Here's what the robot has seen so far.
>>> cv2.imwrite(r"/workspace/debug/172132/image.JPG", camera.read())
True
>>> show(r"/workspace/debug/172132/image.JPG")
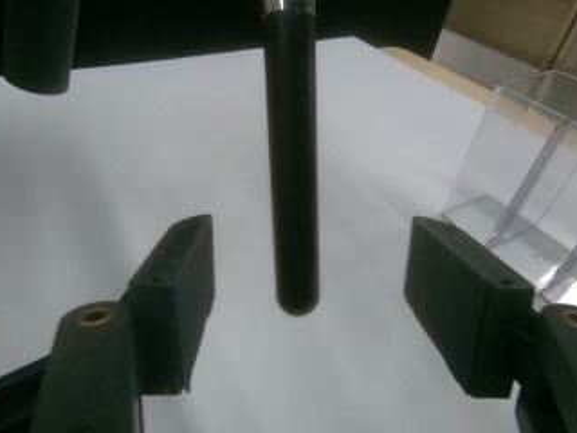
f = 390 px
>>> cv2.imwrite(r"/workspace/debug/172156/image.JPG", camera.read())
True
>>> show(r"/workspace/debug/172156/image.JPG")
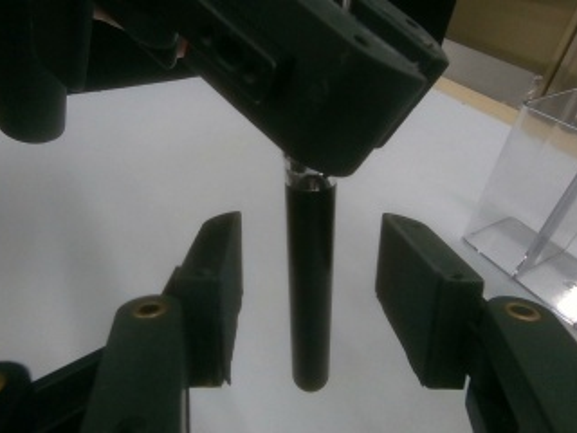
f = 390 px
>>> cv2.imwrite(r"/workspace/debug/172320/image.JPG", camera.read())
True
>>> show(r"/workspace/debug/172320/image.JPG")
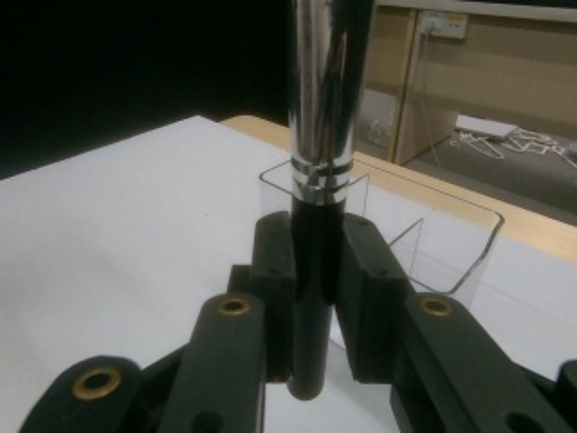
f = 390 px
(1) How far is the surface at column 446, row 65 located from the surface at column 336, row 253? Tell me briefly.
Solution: roughly 1.642 metres
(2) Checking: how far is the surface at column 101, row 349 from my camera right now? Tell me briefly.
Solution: Looks like 0.256 metres.
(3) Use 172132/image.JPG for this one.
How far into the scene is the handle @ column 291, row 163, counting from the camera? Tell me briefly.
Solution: Maybe 0.078 metres.
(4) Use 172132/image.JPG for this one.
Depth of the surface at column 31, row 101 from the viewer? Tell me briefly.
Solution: Approximately 0.368 metres.
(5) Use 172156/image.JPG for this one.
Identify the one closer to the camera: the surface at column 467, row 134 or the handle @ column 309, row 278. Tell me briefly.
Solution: The handle @ column 309, row 278, I think.
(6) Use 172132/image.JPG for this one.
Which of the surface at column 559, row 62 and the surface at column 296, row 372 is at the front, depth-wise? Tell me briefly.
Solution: The closer one is the surface at column 296, row 372.
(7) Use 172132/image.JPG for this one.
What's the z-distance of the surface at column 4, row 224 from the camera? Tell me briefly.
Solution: Looks like 0.248 metres.
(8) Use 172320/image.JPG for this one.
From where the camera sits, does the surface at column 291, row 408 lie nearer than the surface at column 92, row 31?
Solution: Yep.
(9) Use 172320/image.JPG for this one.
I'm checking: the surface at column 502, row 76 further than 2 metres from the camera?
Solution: Nope.
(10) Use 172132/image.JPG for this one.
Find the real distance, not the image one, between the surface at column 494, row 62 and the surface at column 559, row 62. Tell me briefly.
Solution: About 0.281 metres.
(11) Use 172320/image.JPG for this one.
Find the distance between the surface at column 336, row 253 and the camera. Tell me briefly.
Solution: Approximately 0.083 metres.
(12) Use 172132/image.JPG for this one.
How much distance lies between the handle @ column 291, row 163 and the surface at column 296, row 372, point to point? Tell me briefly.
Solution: It comes to 0.144 metres.
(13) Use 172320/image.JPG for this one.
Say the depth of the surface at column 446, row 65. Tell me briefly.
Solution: That's 1.502 metres.
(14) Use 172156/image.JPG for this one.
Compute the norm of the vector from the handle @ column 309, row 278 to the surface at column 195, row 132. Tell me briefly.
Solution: About 0.315 metres, straight-line.
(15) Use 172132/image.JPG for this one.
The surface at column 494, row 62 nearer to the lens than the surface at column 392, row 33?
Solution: Nope.
